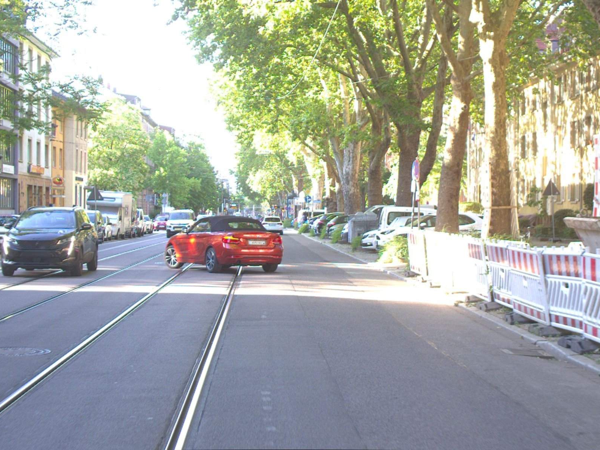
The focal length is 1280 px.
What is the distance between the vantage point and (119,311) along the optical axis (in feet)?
63.3

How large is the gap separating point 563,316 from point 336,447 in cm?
857

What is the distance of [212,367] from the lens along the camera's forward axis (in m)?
12.8

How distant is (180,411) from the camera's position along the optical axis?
32.1 feet

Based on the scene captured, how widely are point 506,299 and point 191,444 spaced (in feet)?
41.4

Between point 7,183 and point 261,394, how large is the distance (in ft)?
225

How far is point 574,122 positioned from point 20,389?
67400 mm

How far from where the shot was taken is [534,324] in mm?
18016

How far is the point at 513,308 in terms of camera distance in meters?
20.0

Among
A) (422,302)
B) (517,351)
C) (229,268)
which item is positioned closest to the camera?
(517,351)

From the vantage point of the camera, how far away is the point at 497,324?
1899 centimetres

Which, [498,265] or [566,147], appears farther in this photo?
[566,147]

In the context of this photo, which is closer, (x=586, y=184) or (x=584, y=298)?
(x=584, y=298)

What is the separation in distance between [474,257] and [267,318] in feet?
20.5

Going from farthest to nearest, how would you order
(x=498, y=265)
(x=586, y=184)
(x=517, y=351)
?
(x=586, y=184) → (x=498, y=265) → (x=517, y=351)

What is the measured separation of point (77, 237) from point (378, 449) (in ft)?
74.2

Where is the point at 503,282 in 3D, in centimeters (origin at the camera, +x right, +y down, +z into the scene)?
(323, 91, 2046)

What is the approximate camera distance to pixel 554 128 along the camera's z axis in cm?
7982

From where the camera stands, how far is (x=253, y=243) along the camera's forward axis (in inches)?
1230

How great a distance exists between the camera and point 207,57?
209 ft

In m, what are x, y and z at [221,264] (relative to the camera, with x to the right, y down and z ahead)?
(-1.95, 0.96, 31.89)

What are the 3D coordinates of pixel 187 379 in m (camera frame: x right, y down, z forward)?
(-1.02, 1.39, 11.60)

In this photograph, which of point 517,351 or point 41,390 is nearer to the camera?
point 41,390
